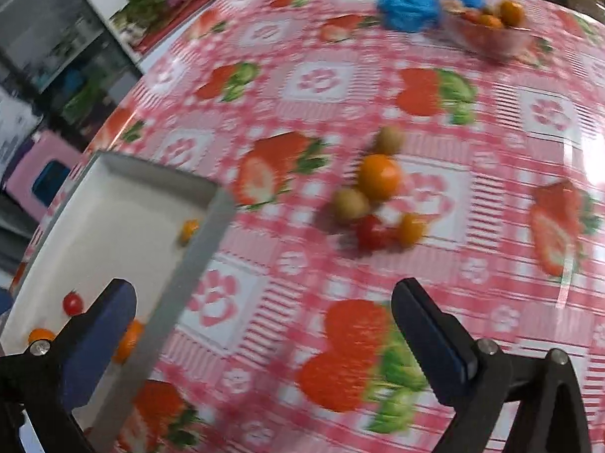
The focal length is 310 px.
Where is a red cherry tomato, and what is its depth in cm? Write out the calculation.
Pixel: (371, 231)
Edges: (367, 215), (376, 250)
Size in pixels = sqrt((376 - 367)**2 + (250 - 215)**2) = 36 px
Actual size ~ 2.4 cm
Distance = focal length * actual size / size in pixels = 310 * 2.4 / 36 = 20.7 cm
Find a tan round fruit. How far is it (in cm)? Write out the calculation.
Pixel: (349, 203)
Edges: (343, 187), (355, 219)
Size in pixels = sqrt((355 - 343)**2 + (219 - 187)**2) = 34 px
Actual size ~ 2.3 cm
Distance = focal length * actual size / size in pixels = 310 * 2.3 / 34 = 21.0 cm
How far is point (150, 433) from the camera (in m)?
0.174
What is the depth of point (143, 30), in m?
1.456
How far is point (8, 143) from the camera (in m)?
0.798
